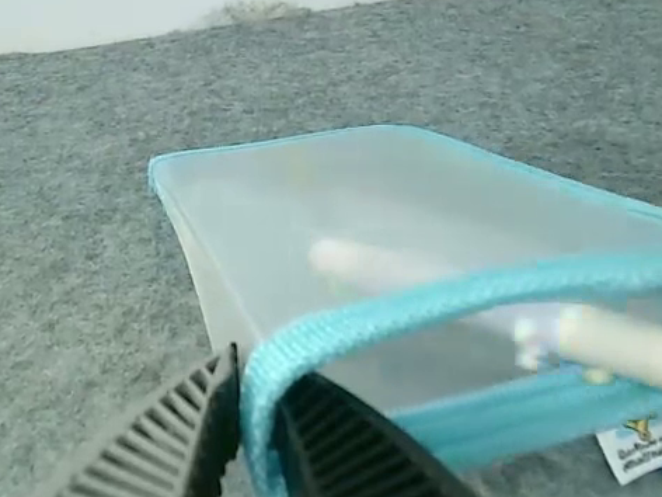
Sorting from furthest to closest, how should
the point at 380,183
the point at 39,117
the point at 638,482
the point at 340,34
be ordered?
1. the point at 340,34
2. the point at 39,117
3. the point at 380,183
4. the point at 638,482

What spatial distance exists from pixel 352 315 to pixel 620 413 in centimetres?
8.1

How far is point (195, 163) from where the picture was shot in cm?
30.0

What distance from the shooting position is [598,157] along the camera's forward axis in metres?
0.314

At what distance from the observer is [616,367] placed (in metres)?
0.151

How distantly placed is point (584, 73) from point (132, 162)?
25.4cm

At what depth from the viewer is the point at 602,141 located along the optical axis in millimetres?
323

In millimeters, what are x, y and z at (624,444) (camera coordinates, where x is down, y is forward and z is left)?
(62, 205, -93)

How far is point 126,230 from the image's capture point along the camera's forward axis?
0.283 metres

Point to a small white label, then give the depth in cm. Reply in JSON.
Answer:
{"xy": [641, 444], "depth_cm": 20.6}

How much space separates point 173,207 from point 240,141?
0.067 m

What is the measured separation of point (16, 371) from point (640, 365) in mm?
207

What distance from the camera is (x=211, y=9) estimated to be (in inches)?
16.08

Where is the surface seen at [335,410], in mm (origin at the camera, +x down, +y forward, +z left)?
(28, 109, -1)

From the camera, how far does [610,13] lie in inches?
16.05

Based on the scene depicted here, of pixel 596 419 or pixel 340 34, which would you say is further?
pixel 340 34

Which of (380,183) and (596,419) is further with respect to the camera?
(380,183)

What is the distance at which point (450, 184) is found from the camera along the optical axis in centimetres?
28.1
